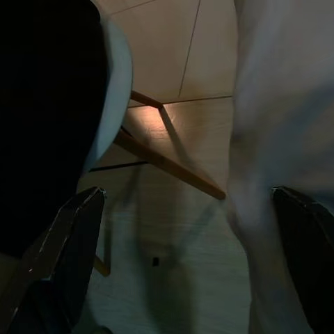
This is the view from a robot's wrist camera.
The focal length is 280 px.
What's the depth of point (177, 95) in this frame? 90.6 cm
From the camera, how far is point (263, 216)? 11.2 cm
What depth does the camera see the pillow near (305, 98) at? 10.8 cm
